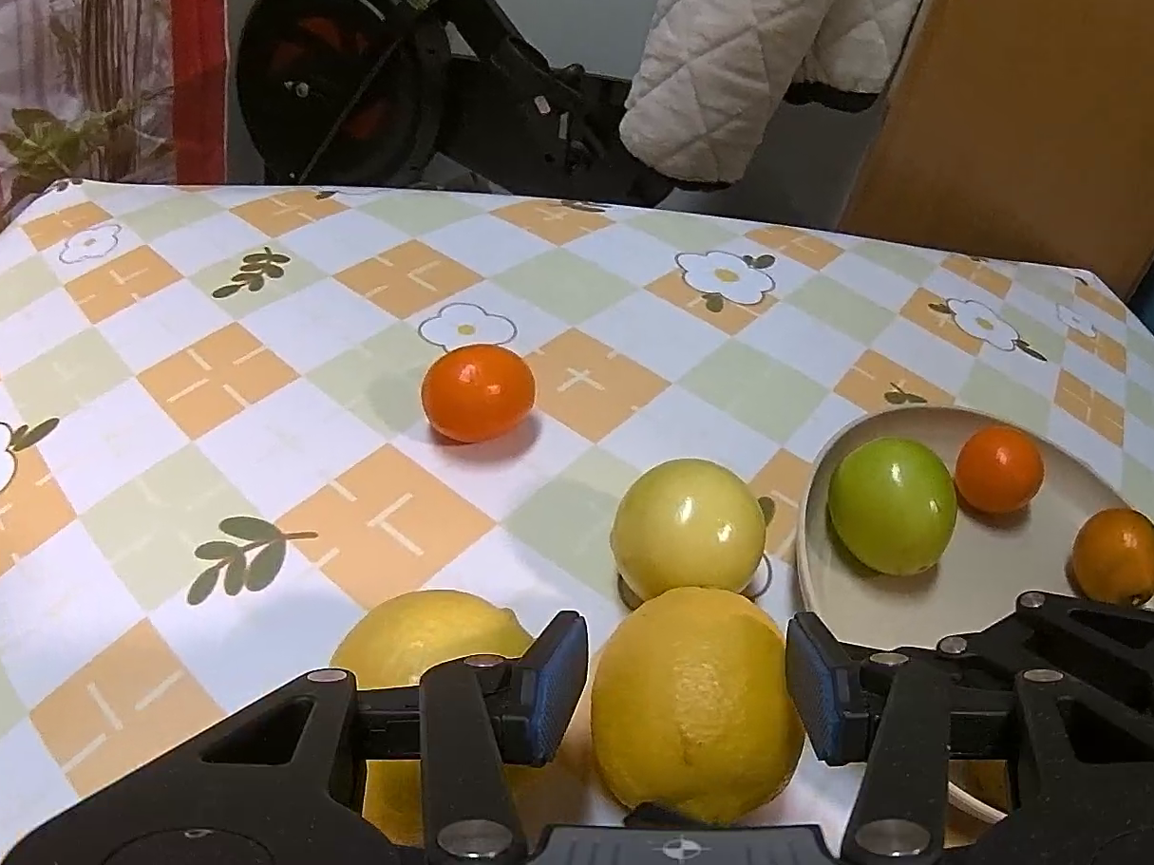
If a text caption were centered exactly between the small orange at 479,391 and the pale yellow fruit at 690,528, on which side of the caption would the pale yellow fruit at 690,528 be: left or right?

right

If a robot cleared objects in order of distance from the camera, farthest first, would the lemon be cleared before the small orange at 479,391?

no

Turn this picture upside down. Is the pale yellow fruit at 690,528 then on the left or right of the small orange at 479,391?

left

